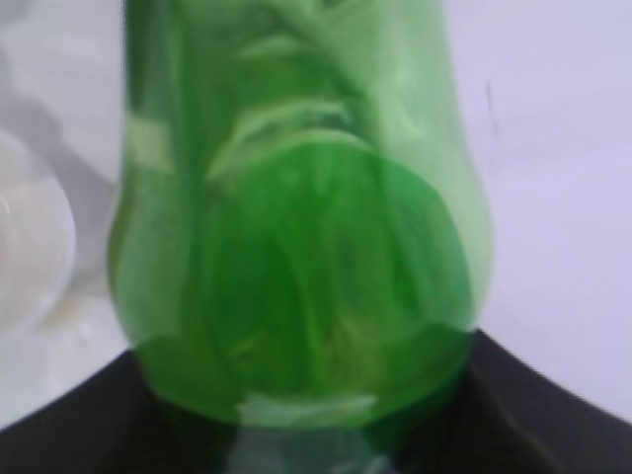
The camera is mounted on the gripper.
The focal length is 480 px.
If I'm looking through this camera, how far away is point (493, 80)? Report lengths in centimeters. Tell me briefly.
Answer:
The range from the camera to point (493, 80) is 37.6 centimeters.
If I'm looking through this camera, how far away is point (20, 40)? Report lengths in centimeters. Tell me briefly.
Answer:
The range from the camera to point (20, 40) is 26.2 centimeters.
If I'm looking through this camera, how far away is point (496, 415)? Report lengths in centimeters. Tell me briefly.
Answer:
The range from the camera to point (496, 415) is 6.8 centimeters.
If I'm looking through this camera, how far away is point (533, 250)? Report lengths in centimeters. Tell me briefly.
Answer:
The range from the camera to point (533, 250) is 35.2 centimeters.
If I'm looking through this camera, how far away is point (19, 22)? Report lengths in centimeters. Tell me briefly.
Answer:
The range from the camera to point (19, 22) is 26.3 centimeters.
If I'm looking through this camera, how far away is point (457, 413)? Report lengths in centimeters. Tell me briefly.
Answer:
The range from the camera to point (457, 413) is 8.2 centimeters.
